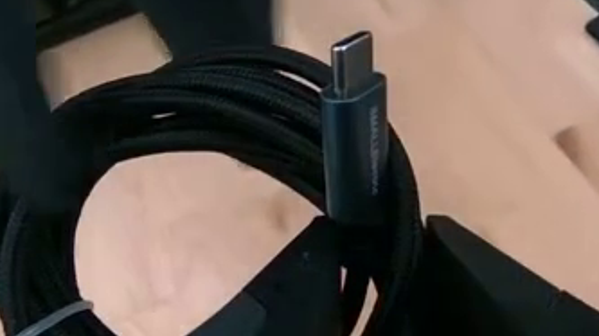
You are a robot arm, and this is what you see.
range offset the spot at (200, 268) behind the spot at (249, 99) = 22.4 cm
the spot at (479, 254) depth from viewpoint = 8.7 cm
extra depth of the spot at (389, 29) over the spot at (411, 211) = 30.8 cm
distance camera to the spot at (340, 324) = 9.6 cm
the spot at (472, 247) depth = 9.0 cm
